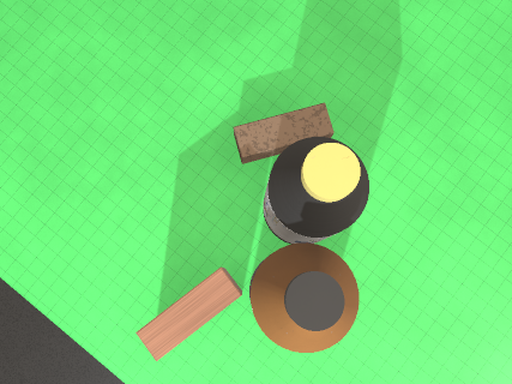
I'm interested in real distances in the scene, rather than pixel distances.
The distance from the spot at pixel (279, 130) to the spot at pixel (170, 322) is 17.3 centimeters.
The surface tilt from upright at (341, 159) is 90°.
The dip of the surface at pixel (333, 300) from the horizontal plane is 0°.
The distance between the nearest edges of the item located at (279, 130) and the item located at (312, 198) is 1.6 centimeters.
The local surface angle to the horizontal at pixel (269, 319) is 62°.
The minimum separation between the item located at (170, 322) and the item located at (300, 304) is 0.5 centimeters.
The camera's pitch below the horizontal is 83°.
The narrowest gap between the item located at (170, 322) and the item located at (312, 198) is 4.7 centimeters.
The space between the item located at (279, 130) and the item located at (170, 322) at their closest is 8.5 centimeters.
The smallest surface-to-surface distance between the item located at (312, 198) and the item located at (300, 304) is 0.4 centimeters.
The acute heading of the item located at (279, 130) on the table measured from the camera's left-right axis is 15°.
